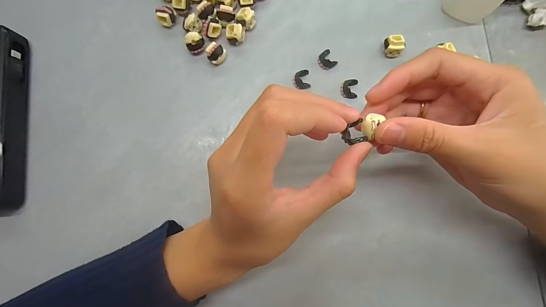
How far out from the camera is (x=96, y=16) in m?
0.245

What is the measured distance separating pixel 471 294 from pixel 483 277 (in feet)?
0.054

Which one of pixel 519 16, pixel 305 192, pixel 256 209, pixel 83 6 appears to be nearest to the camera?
pixel 256 209

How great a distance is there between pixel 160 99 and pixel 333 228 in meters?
0.183

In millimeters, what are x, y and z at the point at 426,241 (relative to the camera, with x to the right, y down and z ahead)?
(121, 70, 207)

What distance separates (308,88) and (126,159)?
17.1 cm

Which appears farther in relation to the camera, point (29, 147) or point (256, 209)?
point (29, 147)

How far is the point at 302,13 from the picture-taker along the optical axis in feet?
0.773

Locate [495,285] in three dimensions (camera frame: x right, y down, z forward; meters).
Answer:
(0.174, 0.103, 0.204)

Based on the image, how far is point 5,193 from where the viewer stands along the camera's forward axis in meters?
0.213

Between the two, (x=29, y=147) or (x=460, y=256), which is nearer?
(x=460, y=256)

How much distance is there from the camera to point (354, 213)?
209 millimetres

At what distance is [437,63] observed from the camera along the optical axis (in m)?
0.149

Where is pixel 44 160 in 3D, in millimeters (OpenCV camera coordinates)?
(-200, 6, 229)

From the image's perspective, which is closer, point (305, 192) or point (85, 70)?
point (305, 192)

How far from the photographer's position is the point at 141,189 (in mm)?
225

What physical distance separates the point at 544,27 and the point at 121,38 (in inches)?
14.56

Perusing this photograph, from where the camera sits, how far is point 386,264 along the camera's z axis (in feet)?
0.676

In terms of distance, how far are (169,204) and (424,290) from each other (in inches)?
8.54

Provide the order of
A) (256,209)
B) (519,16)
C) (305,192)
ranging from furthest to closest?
(519,16), (305,192), (256,209)

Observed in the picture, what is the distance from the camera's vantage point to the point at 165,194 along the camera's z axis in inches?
8.84

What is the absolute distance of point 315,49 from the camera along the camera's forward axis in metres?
0.229

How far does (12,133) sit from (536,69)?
1.443ft
